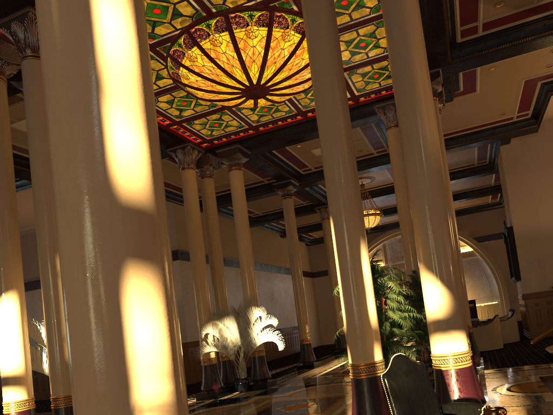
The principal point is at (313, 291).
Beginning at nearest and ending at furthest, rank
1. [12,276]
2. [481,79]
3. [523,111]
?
1. [12,276]
2. [481,79]
3. [523,111]

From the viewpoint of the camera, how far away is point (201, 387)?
10.6m

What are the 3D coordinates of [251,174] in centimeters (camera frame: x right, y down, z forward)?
(-198, -362, 1461)

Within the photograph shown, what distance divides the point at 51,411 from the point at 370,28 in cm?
1212

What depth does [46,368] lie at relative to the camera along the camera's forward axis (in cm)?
657

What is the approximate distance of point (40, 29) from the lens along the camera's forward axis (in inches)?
60.0

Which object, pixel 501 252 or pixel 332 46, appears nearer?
pixel 332 46

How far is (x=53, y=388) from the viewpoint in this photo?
19.3 feet

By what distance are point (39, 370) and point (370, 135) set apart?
9.80m

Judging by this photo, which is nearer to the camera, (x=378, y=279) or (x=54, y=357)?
(x=378, y=279)

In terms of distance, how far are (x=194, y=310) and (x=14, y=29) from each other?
1035 centimetres

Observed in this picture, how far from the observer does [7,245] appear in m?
6.30

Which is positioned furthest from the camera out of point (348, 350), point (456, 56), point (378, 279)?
point (456, 56)

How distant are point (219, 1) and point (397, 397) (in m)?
6.53

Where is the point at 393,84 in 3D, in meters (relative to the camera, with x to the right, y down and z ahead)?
(0.77, -2.06, 4.67)

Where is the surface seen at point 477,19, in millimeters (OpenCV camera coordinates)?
(2796, -4730, 8186)

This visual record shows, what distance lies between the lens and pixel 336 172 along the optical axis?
15.6 feet

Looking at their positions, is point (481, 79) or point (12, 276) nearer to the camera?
point (12, 276)

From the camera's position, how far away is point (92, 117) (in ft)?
4.76

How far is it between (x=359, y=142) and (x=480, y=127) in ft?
11.5

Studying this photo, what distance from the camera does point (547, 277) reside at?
1382 cm

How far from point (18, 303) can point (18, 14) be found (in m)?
3.72

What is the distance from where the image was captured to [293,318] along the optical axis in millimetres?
24002
